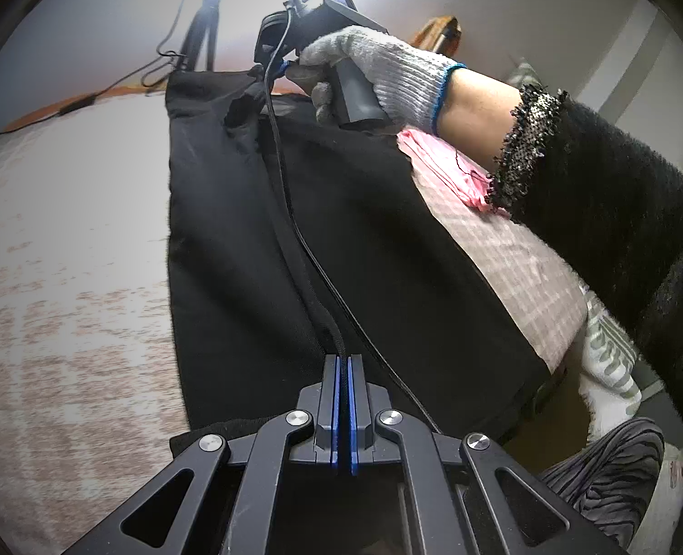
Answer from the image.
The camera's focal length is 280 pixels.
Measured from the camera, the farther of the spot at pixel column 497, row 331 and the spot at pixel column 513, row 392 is the spot at pixel column 497, row 331.
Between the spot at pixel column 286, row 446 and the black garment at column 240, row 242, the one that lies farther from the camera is the black garment at column 240, row 242.
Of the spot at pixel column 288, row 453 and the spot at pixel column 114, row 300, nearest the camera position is the spot at pixel column 288, row 453.
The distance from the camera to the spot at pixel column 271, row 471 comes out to 0.05 m.
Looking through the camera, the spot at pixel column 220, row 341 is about 0.13 m away.
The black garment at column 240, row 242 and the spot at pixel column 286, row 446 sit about 0.13 m from each other.
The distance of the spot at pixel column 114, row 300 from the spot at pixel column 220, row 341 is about 0.07 m.
